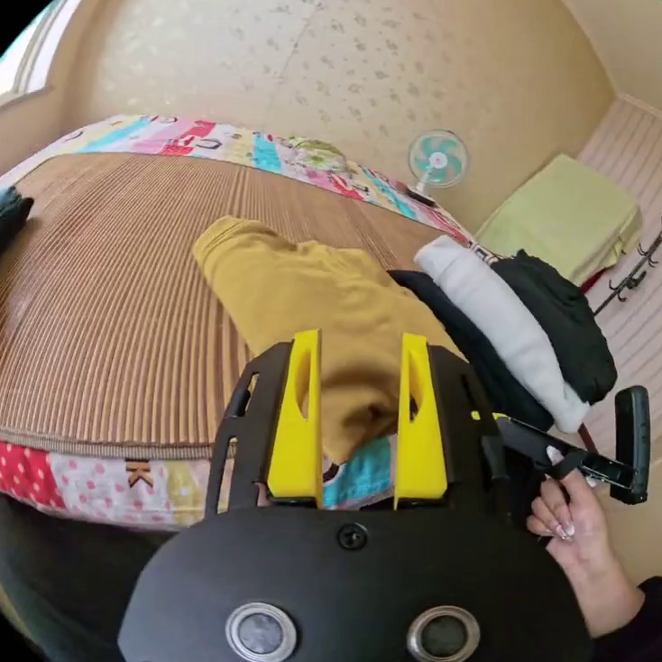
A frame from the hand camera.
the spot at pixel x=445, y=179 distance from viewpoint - 128cm
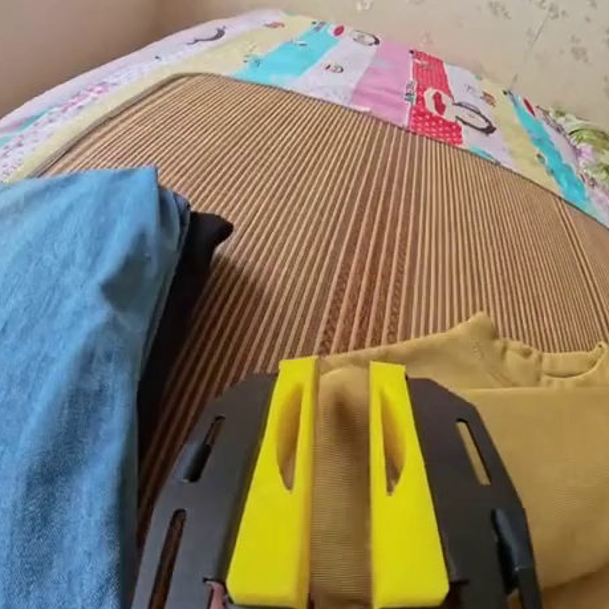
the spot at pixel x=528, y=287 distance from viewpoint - 39cm
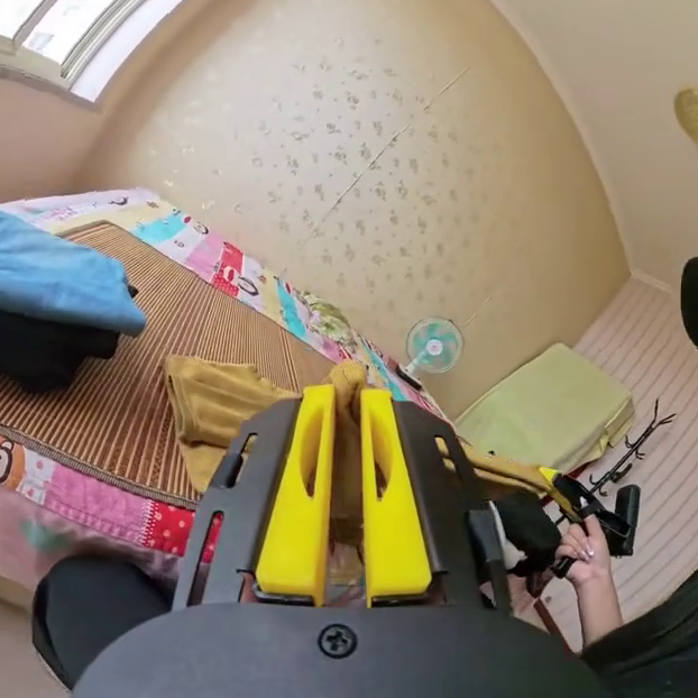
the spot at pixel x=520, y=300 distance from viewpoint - 232cm
